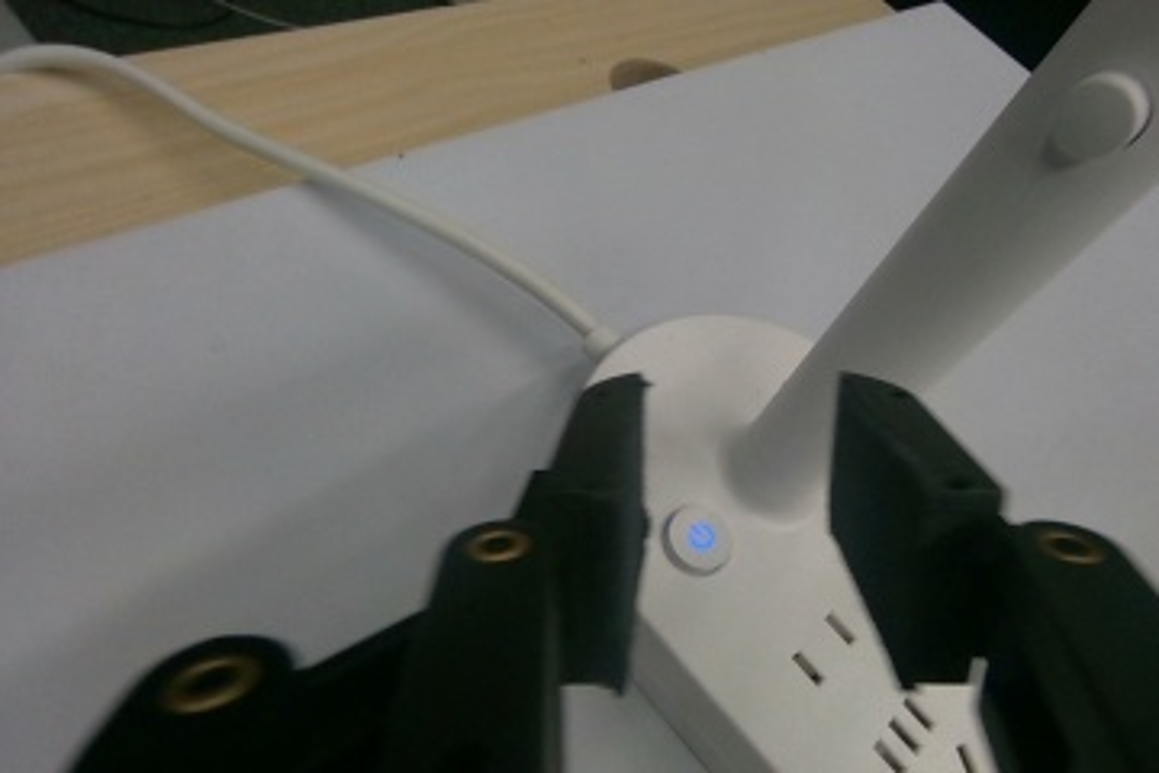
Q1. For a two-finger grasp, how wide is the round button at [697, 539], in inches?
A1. 0.6 in

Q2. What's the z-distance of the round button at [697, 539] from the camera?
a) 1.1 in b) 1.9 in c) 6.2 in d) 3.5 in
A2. c) 6.2 in

